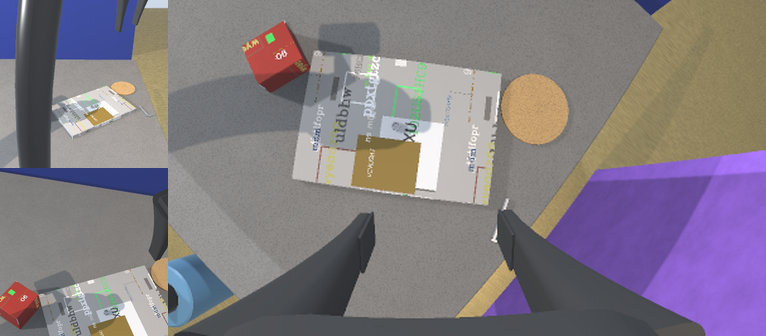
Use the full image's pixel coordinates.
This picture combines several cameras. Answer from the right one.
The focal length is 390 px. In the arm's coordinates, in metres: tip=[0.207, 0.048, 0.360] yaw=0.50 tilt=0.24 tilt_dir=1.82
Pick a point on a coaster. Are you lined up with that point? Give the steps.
Coaster: pixel (534, 109)
Spot straight below the gripper: (420, 199)
Error right in the picture ~ 0.144 m
Error up in the picture ~ 0.108 m
Picture right, in the arm's axes = (cos(yaw), sin(yaw)) = (cos(0.50), sin(0.50)) = (0.878, 0.479)
Picture up, in the arm's axes = (-sin(yaw), cos(yaw)) = (-0.479, 0.878)
Move = error right * picture right + error up * picture up = 0.144 * (0.878, 0.479) + 0.108 * (-0.479, 0.878) = (0.075, 0.164) m
Goal = tip + move = (0.207, 0.048) + (0.075, 0.164) = (0.282, 0.212) m
Distance to move = sqrt(0.075**2 + 0.164**2) = 0.180 m
Lined up (within 0.02 m)? 0.180 >= 0.02, so no
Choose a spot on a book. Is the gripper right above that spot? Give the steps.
Book: pixel (427, 136)
Spot straight below the gripper: (420, 199)
Error right in the picture ~ 0.009 m
Error up in the picture ~ 0.076 m
Picture right, in the arm's axes = (cos(yaw), sin(yaw)) = (cos(0.50), sin(0.50)) = (0.878, 0.479)
Picture up, in the arm's axes = (-sin(yaw), cos(yaw)) = (-0.479, 0.878)
Move = error right * picture right + error up * picture up = 0.009 * (0.878, 0.479) + 0.076 * (-0.479, 0.878) = (-0.029, 0.071) m
Goal = tip + move = (0.207, 0.048) + (-0.029, 0.071) = (0.178, 0.119) m
Distance to move = sqrt((-0.029)**2 + 0.071**2) = 0.077 m
Lined up (within 0.02 m)? 0.077 >= 0.02, so no
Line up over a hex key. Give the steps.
Hex key: pixel (494, 235)
Spot straight below the gripper: (420, 199)
Error right in the picture ~ 0.087 m
Error up in the picture ~ -0.044 m
Picture right, in the arm's axes = (cos(yaw), sin(yaw)) = (cos(0.50), sin(0.50)) = (0.878, 0.479)
Picture up, in the arm's axes = (-sin(yaw), cos(yaw)) = (-0.479, 0.878)
Move = error right * picture right + error up * picture up = 0.087 * (0.878, 0.479) + (-0.044) * (-0.479, 0.878) = (0.097, 0.003) m
Goal = tip + move = (0.207, 0.048) + (0.097, 0.003) = (0.304, 0.051) m
Distance to move = sqrt(0.097**2 + 0.003**2) = 0.097 m
Lined up before the move (within 0.02 m)? 0.097 >= 0.02, so no
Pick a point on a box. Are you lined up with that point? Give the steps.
Box: pixel (275, 57)
Spot straight below the gripper: (420, 199)
Error right in the picture ~ -0.169 m
Error up in the picture ~ 0.166 m
Picture right, in the arm's axes = (cos(yaw), sin(yaw)) = (cos(0.50), sin(0.50)) = (0.878, 0.479)
Picture up, in the arm's axes = (-sin(yaw), cos(yaw)) = (-0.479, 0.878)
Move = error right * picture right + error up * picture up = -0.169 * (0.878, 0.479) + 0.166 * (-0.479, 0.878) = (-0.228, 0.065) m
Goal = tip + move = (0.207, 0.048) + (-0.228, 0.065) = (-0.021, 0.113) m
Distance to move = sqrt((-0.228)**2 + 0.065**2) = 0.237 m
Lined up (within 0.02 m)? 0.237 >= 0.02, so no
